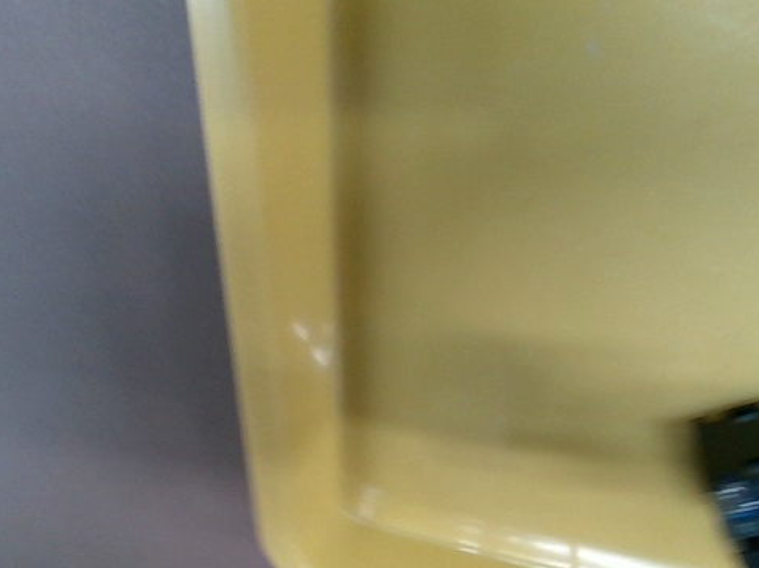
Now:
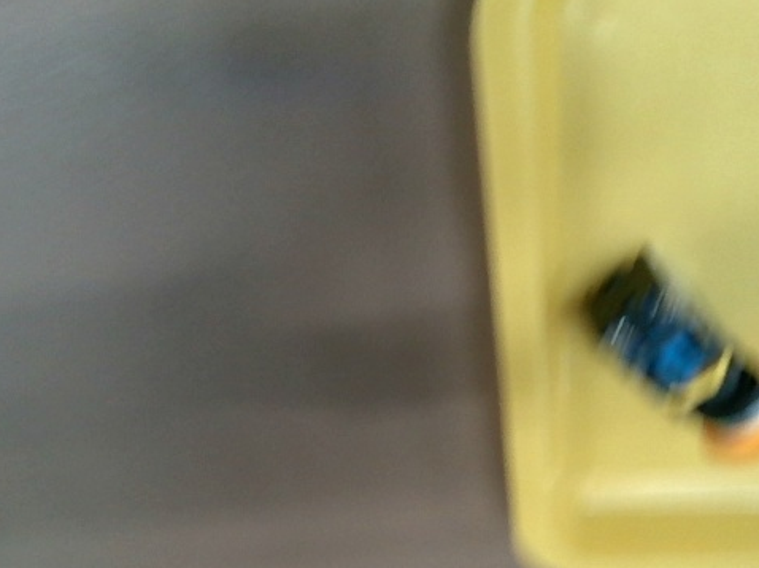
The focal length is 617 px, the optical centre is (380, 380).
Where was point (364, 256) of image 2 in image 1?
[135, 183]
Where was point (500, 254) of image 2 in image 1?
[227, 207]
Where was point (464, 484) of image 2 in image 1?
[244, 466]
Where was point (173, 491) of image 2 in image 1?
out of view
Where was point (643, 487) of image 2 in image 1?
[427, 521]
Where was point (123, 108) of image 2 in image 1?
out of view
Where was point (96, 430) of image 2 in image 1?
out of view
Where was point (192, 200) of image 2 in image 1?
out of view
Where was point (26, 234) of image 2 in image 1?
out of view
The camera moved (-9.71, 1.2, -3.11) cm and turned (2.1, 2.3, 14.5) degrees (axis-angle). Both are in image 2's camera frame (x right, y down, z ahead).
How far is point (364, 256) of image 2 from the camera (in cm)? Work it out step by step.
Same point in image 1: (135, 183)
Lens distortion: small
Without the rotation = (135, 183) rotated by (-2.1, -2.3, -14.5) degrees = (69, 275)
Disparity in x = 69 - 364 = -295 px
Pixels from centre = 69 - 380 = -311 px
Depth = (focal length × move right - pixels from centre × move ahead) / disparity = (617 × (-9.71) - (-311) × (-3.11)) / (-295) = (-5991.07 - 967.21) / (-295) = -6958.28 / (-295) = 23.6 cm
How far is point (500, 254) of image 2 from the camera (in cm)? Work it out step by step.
Same point in image 1: (227, 207)
Lens distortion: small
Without the rotation = (227, 207) rotated by (-2.1, -2.3, -14.5) degrees = (166, 276)
Disparity in x = 166 - 500 = -334 px
Pixels from centre = 166 - 380 = -214 px
Depth = (focal length × move right - pixels from centre × move ahead) / disparity = (617 × (-9.71) - (-214) × (-3.11)) / (-334) = (-5991.07 - 665.54) / (-334) = -6656.61 / (-334) = 19.9 cm
